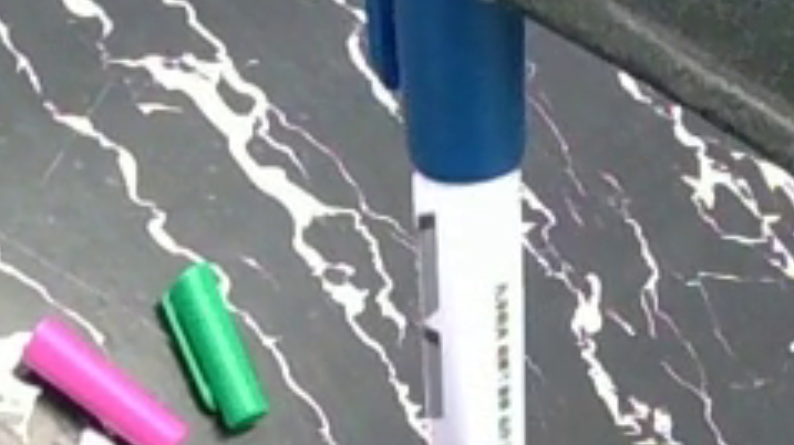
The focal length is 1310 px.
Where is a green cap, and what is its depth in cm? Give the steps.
Position in the image: (194, 310)
Opposite edges: (182, 277), (241, 429)
Span in the image = sqrt((241 - 182)**2 + (429 - 277)**2) = 163 px
True span ~ 4.1 cm
Depth = focal length * true span / span in the image = 1310 * 4.1 / 163 = 33.0 cm
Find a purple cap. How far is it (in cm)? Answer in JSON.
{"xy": [61, 356], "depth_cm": 29.8}
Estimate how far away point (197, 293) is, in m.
0.325
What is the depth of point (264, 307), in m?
0.345
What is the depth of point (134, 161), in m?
0.342
